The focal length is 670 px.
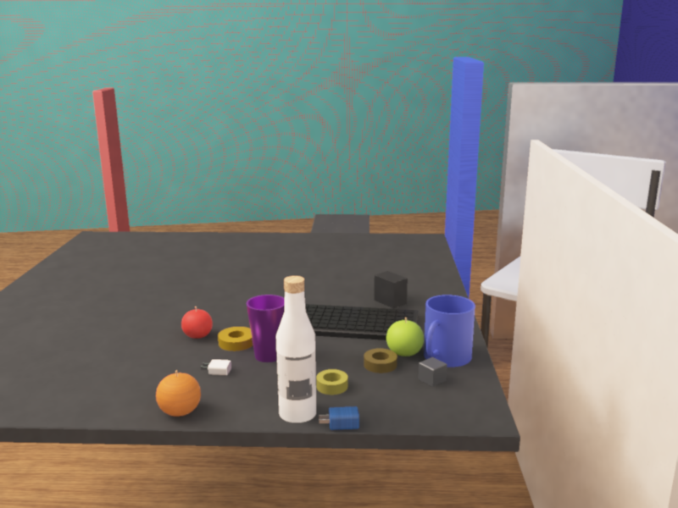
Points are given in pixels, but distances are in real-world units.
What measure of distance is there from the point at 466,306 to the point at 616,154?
5.309ft

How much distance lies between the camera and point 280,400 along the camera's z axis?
1.070 m

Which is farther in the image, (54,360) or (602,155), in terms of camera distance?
(602,155)

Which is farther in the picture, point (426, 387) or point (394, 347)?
point (394, 347)

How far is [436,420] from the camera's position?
1.069 m

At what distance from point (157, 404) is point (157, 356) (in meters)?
0.174

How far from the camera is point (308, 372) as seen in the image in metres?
1.043

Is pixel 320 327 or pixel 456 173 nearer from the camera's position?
pixel 320 327

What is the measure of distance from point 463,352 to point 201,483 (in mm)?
1081

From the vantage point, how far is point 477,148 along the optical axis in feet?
7.480

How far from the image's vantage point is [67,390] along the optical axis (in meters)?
1.161

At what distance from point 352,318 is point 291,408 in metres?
0.371

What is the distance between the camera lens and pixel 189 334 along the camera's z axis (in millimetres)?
1330

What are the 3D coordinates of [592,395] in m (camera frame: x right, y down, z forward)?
(0.525, 0.294, 1.394)

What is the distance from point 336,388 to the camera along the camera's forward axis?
1.142m

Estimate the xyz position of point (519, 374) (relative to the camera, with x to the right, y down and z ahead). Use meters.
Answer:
(0.549, 0.368, 2.054)

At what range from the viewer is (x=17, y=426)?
1059 mm
